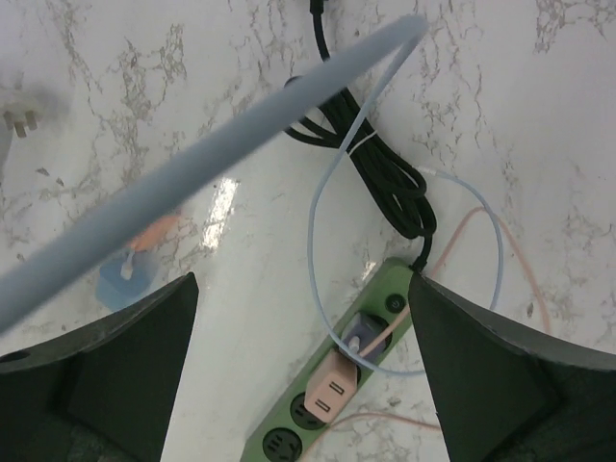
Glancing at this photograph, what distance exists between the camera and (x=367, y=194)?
340 mm

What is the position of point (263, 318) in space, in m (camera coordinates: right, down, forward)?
(-0.041, 0.083, 0.362)

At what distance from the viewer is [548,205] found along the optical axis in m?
0.327

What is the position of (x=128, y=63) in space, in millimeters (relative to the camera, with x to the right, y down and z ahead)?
(-164, -156, 345)

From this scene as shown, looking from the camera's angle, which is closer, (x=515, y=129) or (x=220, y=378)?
(x=515, y=129)

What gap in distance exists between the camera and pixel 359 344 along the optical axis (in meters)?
0.286

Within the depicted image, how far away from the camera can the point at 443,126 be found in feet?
1.072

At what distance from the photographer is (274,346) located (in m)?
0.365

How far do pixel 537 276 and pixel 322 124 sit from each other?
23.5 centimetres

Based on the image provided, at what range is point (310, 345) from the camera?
0.361 meters

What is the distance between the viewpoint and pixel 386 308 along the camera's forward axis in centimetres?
32.0

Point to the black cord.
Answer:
(380,184)

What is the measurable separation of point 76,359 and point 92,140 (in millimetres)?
343

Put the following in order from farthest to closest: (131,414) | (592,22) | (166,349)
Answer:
(592,22), (166,349), (131,414)

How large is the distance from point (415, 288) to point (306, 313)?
0.740 ft

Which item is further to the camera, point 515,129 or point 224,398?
point 224,398

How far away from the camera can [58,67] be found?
1.151ft

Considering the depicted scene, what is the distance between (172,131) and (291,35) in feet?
0.452
